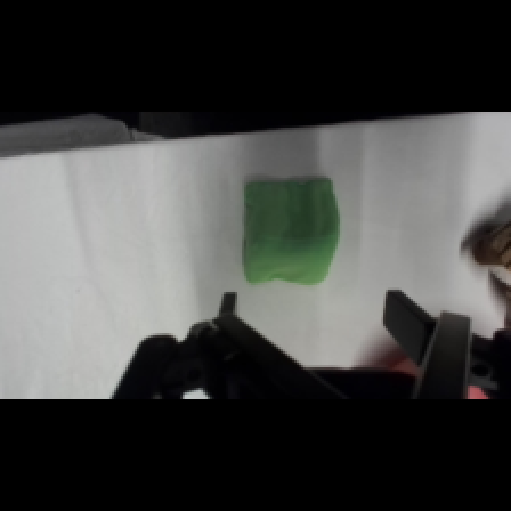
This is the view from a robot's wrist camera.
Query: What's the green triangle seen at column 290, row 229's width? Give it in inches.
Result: 3.0
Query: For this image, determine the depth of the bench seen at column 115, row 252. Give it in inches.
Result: 10.7
